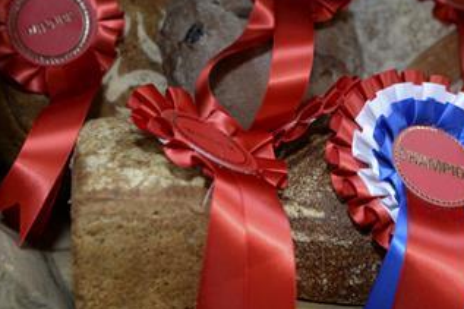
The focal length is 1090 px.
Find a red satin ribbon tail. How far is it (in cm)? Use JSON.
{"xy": [41, 163], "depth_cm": 59.6}
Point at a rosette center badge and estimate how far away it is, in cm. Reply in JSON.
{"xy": [51, 22], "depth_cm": 65.3}
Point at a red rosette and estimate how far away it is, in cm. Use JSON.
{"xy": [49, 62], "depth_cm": 64.7}
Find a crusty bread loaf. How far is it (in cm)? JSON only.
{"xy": [331, 251], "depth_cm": 57.3}
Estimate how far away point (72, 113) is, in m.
0.62
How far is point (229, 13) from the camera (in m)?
0.67
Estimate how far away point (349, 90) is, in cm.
58.8
